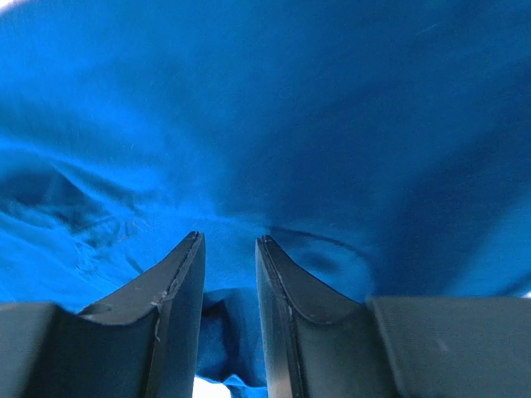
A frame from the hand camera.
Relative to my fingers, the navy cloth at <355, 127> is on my right.
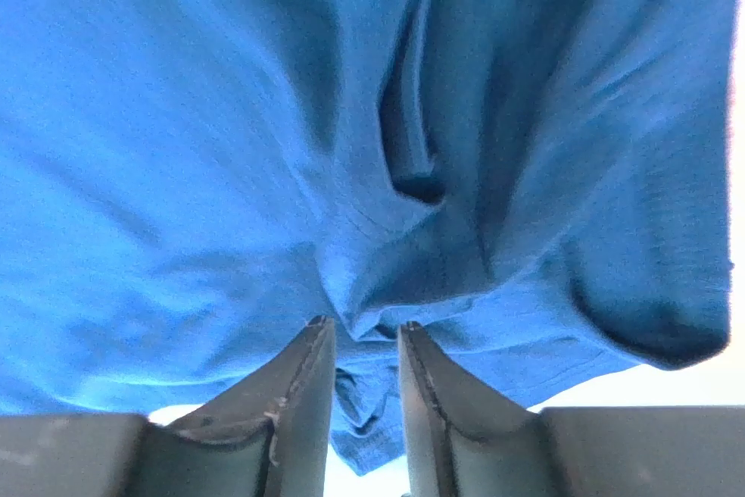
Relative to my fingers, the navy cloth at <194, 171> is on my left.
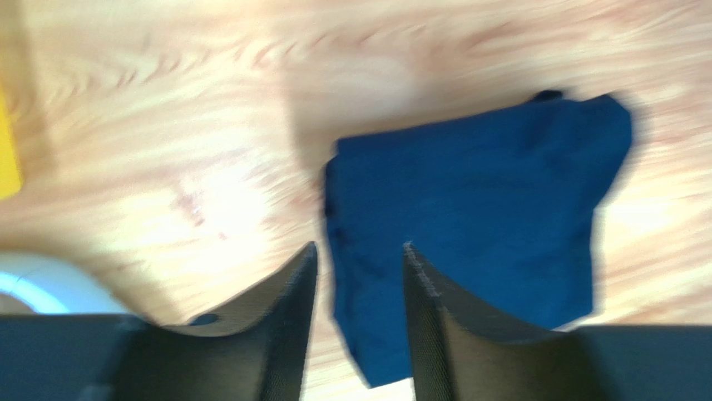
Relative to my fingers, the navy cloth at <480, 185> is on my right.
